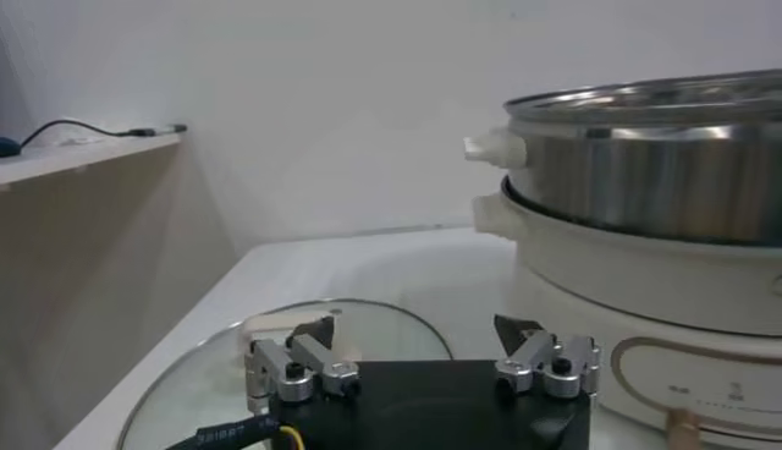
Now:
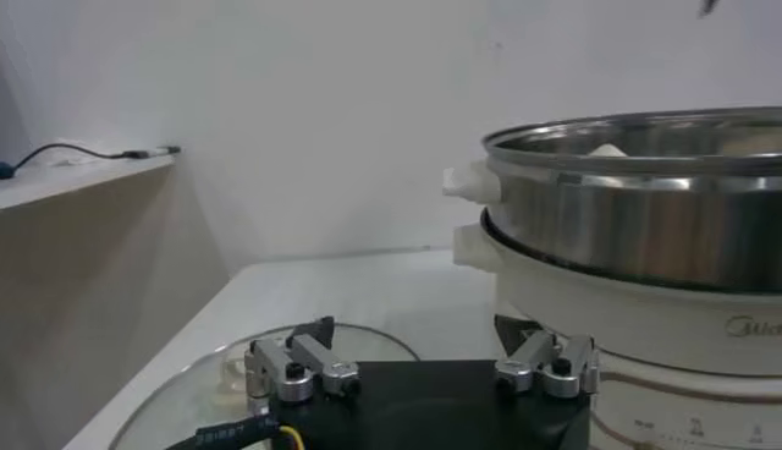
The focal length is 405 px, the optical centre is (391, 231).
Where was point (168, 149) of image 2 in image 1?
[174, 128]
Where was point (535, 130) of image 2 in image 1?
[558, 97]
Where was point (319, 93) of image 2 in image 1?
[328, 68]
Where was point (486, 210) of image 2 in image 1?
[508, 179]
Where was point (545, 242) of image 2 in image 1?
[575, 204]
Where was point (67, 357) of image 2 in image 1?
[78, 339]
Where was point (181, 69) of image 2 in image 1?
[186, 44]
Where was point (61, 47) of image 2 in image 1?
[63, 22]
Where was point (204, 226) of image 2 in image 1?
[212, 206]
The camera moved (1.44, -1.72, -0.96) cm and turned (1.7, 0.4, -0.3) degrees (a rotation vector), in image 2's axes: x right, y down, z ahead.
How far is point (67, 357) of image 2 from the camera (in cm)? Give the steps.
Match in image 1: (78, 339)
Lens distortion: small
With the camera's turn undone = (78, 339) rotated by (-1.7, -0.4, 0.3) degrees = (70, 351)
Shift in y = 351 - 357 = -6 px, too small to triangulate
Estimated depth ≈ 91.6 cm
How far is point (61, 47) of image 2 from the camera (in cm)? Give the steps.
Match in image 1: (63, 22)
Lens distortion: small
With the camera's turn undone = (63, 22) rotated by (-1.7, -0.4, 0.3) degrees = (64, 34)
Shift in y = 34 - 47 = -13 px
Pixels from centre = 34 - 231 = -197 px
Depth = (focal length * move down - pixels from centre * move ahead) / shift = (405 * (-1.72) - (-197) * (-0.96)) / (-13) = (-696.6 - 189.12) / (-13) = -885.72 / (-13) = 68.1 cm
